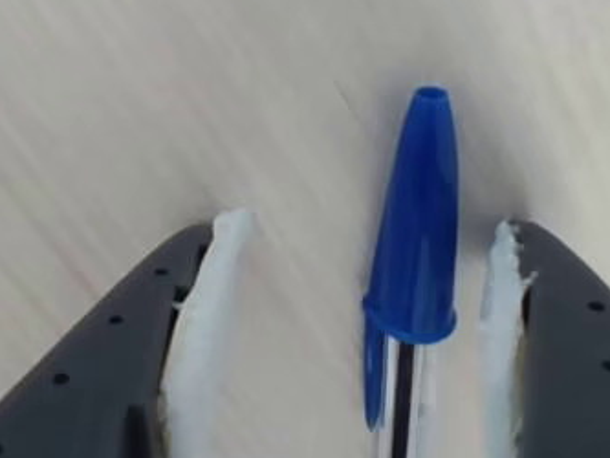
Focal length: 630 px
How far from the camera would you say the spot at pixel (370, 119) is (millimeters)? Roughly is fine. 114 millimetres
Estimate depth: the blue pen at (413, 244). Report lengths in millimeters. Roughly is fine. 113 millimetres
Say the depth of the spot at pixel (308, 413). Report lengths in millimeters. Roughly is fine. 135 millimetres
